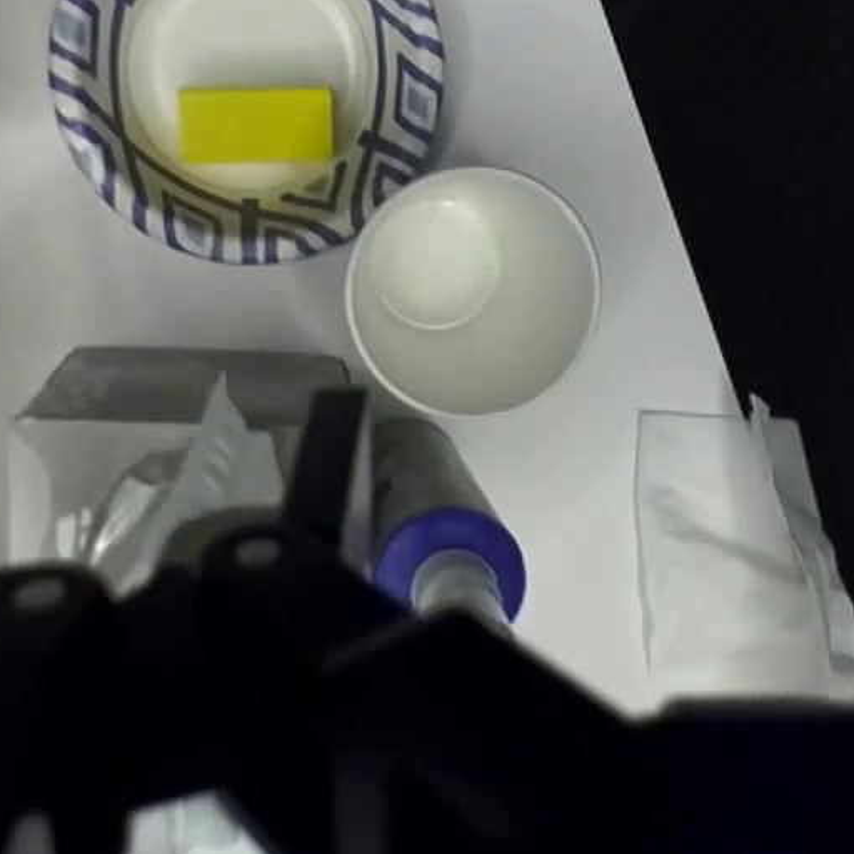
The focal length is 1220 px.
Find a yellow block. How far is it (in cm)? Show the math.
Pixel: (256, 125)
Endpoints: (177, 127), (332, 127)
Size in pixels = 332 - 177 = 155 px
Physical size ≈ 6.1 cm
Distance from the camera = focal length × physical size / size in pixels = 1220 × 6.1 / 155 = 48.0 cm
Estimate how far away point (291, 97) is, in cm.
48.5
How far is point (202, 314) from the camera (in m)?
0.52
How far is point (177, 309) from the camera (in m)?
0.52
